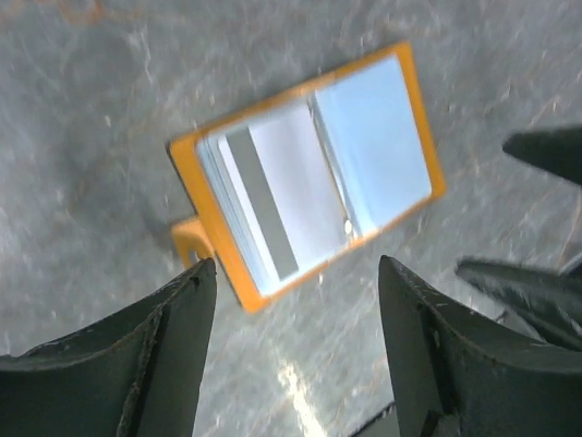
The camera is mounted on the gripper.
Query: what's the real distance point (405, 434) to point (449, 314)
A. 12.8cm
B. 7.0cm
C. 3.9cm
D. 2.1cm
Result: C
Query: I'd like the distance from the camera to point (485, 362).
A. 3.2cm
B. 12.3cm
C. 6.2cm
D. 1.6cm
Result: C
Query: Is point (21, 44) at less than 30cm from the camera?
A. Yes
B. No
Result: A
